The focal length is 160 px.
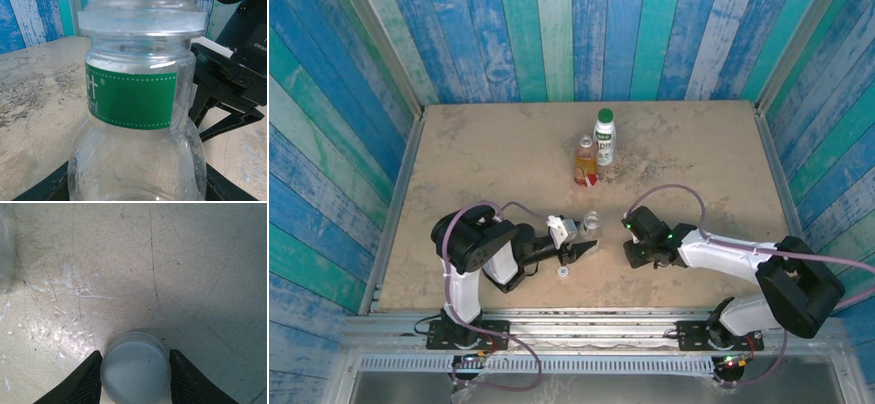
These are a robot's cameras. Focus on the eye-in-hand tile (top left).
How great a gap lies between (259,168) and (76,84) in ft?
1.05

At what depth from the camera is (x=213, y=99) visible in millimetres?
142

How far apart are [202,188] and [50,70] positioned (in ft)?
1.37

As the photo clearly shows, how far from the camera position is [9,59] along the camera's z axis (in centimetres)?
45.1

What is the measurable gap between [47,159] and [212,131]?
189 mm

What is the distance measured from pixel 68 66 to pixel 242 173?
16.07 inches

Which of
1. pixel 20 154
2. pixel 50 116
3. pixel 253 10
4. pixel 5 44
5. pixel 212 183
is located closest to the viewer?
pixel 212 183

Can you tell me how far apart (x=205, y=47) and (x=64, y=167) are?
0.15m

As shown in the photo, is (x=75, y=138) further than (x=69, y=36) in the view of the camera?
No

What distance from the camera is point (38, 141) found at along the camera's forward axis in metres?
0.20

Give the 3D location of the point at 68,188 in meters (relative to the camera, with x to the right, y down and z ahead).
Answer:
(-0.026, 0.035, 0.064)

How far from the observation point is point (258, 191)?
156mm

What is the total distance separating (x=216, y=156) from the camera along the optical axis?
0.19 m

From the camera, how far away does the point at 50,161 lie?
0.18 metres

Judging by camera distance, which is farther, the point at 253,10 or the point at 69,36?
the point at 69,36

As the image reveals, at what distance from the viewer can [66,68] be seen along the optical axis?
0.41 m

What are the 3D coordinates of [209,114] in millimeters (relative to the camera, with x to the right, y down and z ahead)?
(120, 21, 259)

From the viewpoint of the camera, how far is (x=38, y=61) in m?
0.44

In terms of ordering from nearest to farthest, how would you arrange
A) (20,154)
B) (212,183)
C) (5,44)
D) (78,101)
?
(212,183) → (20,154) → (78,101) → (5,44)

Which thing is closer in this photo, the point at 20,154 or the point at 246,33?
the point at 246,33

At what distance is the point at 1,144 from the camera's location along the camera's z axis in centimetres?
19.7

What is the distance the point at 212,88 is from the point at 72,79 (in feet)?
0.97

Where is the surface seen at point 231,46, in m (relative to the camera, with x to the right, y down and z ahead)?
(0.088, -0.049, 0.147)
